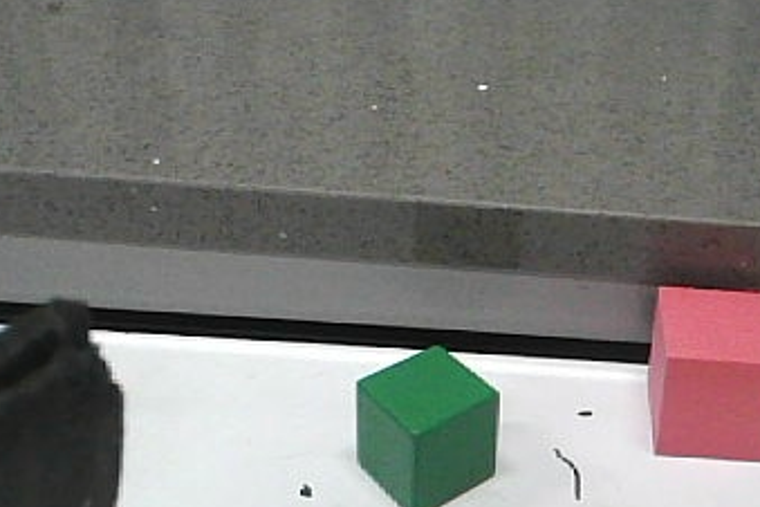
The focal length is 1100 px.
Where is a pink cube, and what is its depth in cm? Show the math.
Location: (720, 366)
Endpoints: (714, 455), (724, 292)
Size in the image = √((724 − 714)² + (455 − 292)²) = 163 px
Physical size ≈ 8.1 cm
Depth = focal length × physical size / size in the image = 1100 × 8.1 / 163 = 54.7 cm
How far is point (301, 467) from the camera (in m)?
0.524
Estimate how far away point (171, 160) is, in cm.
59.2
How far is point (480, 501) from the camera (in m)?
0.512
